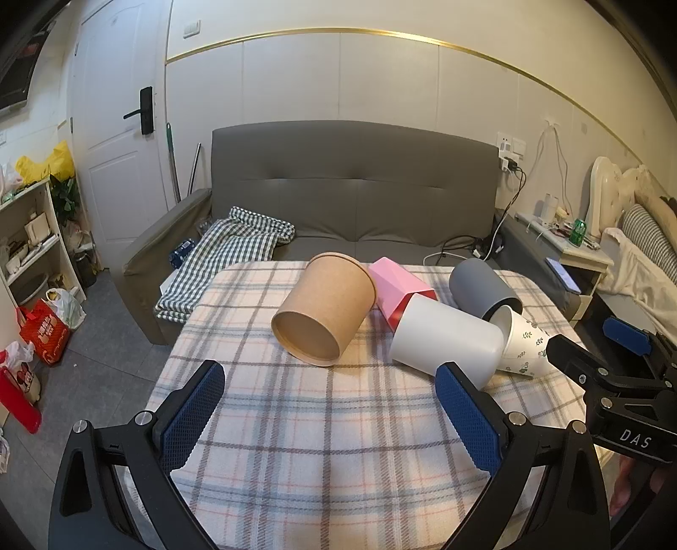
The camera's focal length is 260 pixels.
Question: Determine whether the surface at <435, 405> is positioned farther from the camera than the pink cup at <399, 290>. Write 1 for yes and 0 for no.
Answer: 0

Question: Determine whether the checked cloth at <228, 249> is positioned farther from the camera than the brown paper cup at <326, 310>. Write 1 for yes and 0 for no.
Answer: 1

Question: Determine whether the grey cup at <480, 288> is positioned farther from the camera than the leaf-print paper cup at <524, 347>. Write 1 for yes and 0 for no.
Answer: 1

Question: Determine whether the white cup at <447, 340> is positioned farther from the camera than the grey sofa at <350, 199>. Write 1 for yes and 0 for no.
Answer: 0

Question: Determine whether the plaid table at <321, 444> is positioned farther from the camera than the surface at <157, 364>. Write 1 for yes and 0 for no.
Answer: 0

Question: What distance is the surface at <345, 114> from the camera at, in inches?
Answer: 33.2

